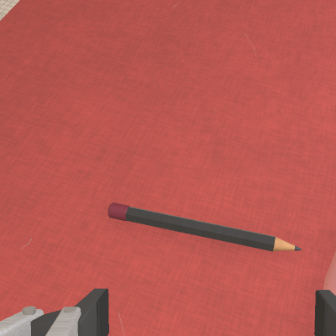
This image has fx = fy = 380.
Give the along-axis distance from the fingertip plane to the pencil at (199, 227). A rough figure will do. Approximately 7cm.
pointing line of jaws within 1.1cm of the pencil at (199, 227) No.
